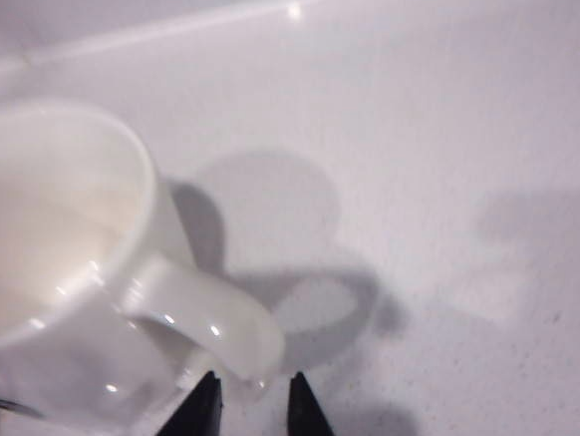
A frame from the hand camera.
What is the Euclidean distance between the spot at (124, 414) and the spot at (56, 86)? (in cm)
Roughly 24.1 centimeters.
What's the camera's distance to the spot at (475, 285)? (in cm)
About 20.2 centimeters from the camera.
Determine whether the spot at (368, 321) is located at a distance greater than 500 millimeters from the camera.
No
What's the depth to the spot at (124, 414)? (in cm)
Roughly 16.5 centimeters from the viewpoint.
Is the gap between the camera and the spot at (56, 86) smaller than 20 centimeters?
No
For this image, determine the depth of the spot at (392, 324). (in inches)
That's 7.7 inches.
